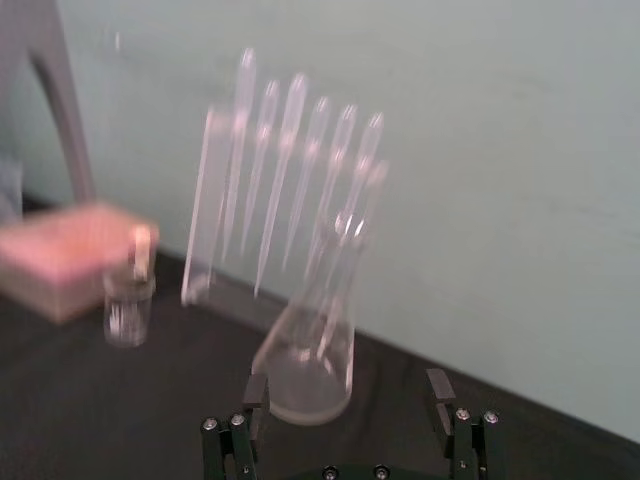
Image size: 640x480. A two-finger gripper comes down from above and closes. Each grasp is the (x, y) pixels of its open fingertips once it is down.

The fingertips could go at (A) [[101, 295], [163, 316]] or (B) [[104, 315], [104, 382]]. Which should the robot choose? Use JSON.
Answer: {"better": "A", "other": "finger_hits_object"}

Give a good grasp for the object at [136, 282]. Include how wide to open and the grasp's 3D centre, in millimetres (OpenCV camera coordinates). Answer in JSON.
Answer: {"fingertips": [[88, 310], [165, 309]], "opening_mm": 60, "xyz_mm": [-168, 55, 337]}

